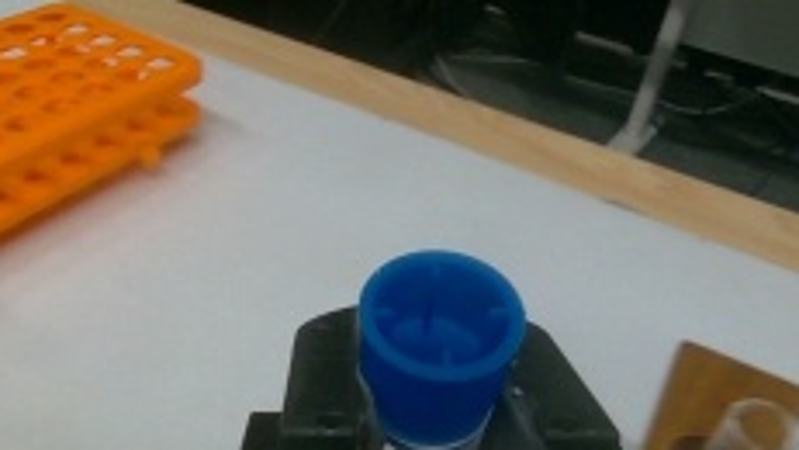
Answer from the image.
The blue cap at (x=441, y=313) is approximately 0.7 in in width.
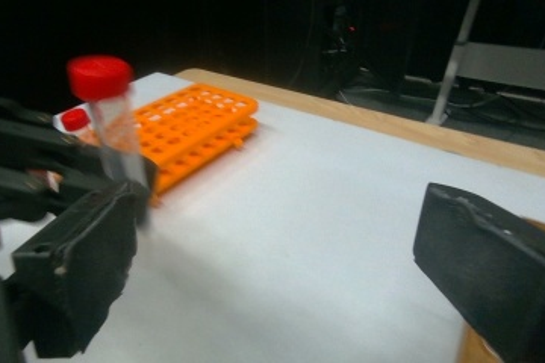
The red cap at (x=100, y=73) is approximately 0.8 in in width.
